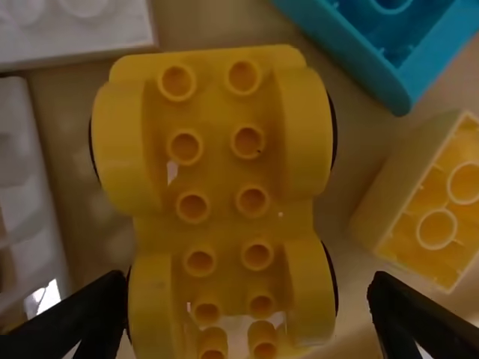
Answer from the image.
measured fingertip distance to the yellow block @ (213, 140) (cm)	5
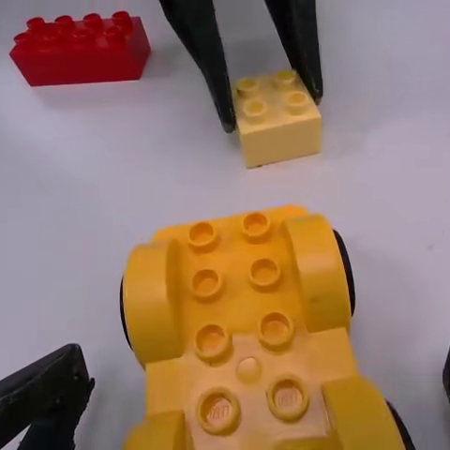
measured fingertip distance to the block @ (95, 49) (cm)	18
